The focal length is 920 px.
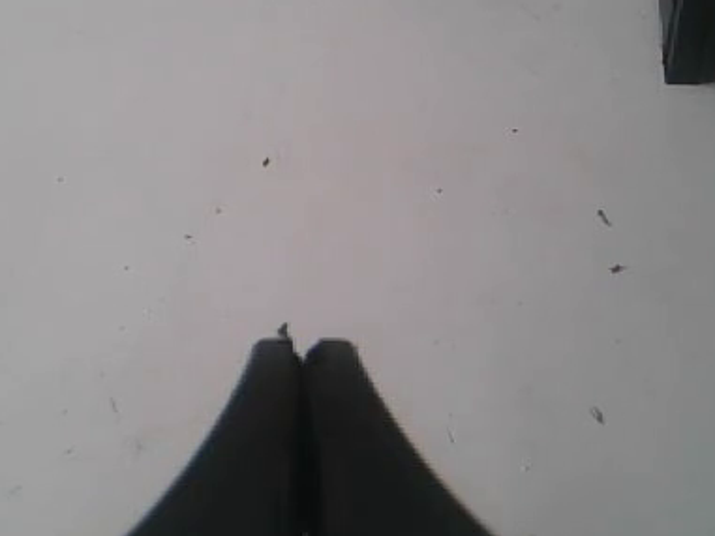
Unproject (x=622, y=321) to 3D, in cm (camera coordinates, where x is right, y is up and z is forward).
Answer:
(8.0, -1.5, 29.2)

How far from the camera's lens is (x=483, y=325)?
0.295m

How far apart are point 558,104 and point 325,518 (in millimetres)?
306

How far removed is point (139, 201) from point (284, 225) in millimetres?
60

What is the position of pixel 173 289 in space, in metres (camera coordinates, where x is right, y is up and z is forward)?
(-0.063, -0.008, 0.316)

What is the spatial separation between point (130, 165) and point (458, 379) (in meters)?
0.162

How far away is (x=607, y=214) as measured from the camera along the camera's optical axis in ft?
1.058

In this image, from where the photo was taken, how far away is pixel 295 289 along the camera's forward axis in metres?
0.311

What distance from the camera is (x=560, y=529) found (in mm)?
251

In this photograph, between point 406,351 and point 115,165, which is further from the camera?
point 115,165

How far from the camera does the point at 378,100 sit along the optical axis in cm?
37.7

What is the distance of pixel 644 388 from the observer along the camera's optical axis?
0.905 feet

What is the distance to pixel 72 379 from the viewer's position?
0.295 m

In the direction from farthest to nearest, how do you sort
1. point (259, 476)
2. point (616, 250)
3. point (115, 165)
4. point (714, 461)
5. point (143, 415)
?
point (115, 165) > point (616, 250) > point (143, 415) > point (714, 461) > point (259, 476)

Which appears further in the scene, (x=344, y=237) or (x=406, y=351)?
(x=344, y=237)

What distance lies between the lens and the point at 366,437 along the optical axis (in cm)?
9.3

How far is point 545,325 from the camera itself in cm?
29.3

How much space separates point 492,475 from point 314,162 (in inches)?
5.63

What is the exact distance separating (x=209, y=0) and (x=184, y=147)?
0.369 feet

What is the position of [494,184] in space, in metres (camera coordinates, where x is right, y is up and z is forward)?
(0.049, 0.030, 0.337)

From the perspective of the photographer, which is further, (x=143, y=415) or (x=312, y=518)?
(x=143, y=415)

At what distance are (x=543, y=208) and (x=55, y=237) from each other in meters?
0.178

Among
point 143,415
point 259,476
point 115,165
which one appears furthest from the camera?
point 115,165
